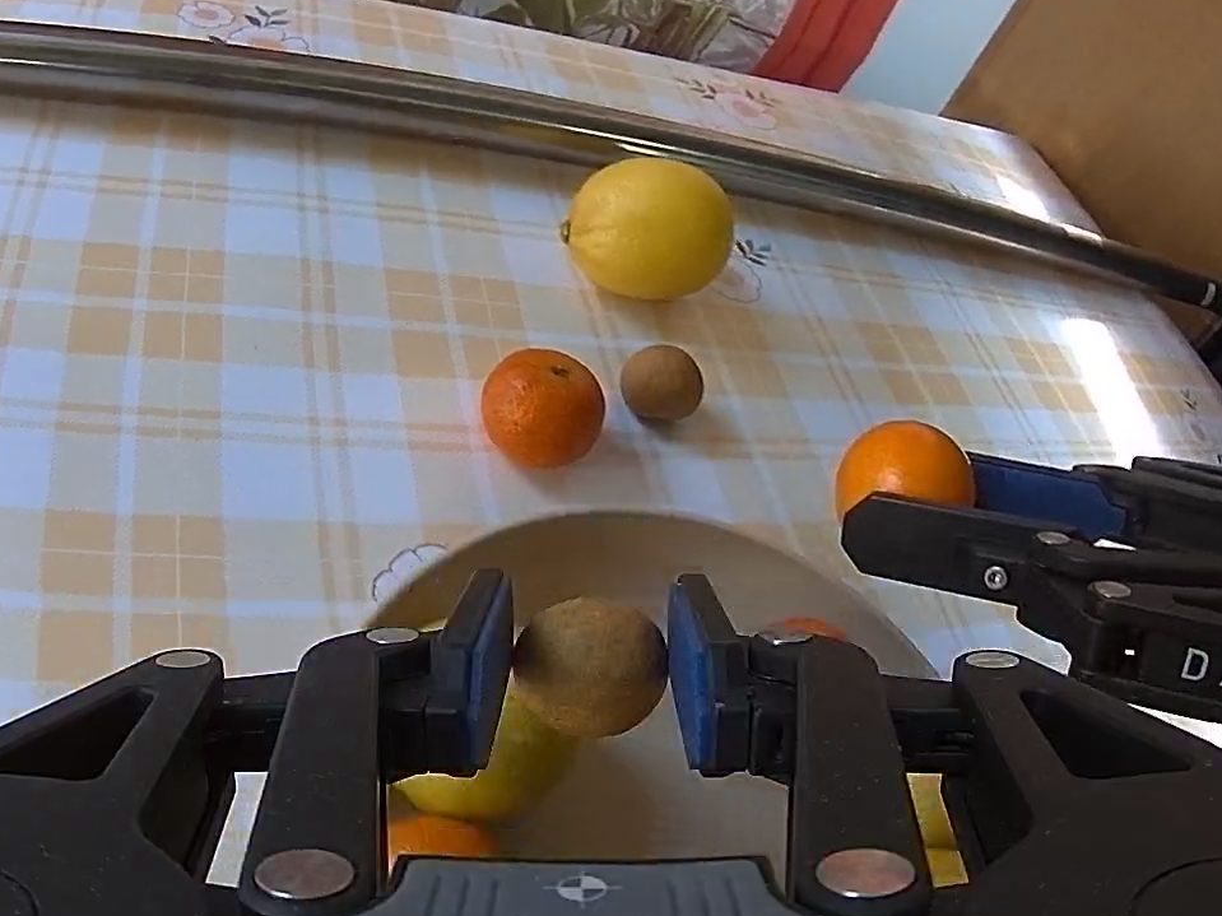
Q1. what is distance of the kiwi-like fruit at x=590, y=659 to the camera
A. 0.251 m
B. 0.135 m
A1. B

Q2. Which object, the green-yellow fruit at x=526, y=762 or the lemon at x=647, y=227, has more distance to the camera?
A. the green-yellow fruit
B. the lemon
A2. B

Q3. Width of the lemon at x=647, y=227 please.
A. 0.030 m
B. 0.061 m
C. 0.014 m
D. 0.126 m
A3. B

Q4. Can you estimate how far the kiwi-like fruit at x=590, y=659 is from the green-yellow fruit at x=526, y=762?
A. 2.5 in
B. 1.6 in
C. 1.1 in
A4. A

